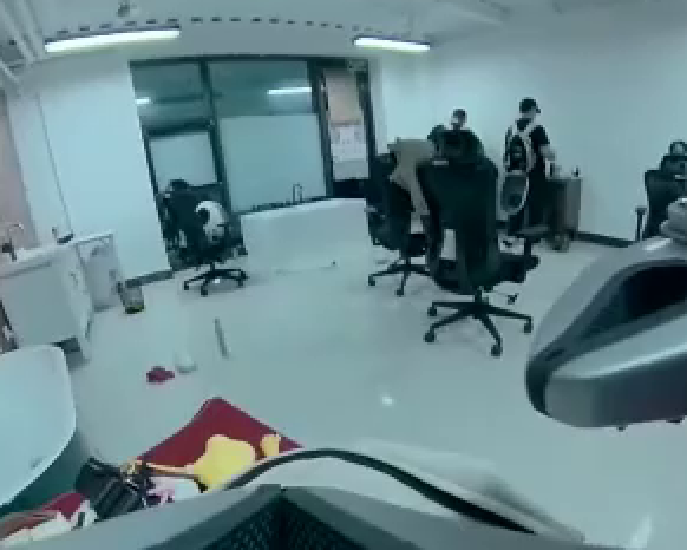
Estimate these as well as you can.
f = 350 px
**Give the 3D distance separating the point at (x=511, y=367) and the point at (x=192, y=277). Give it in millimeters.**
about 3296 millimeters

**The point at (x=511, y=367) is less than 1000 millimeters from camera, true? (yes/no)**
no

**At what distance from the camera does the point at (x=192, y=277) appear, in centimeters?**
about 379.2 centimeters

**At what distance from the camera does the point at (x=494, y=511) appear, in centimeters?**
about 21.6 centimeters

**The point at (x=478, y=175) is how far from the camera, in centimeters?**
about 173.7 centimeters

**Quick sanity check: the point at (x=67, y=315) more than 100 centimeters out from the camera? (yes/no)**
yes

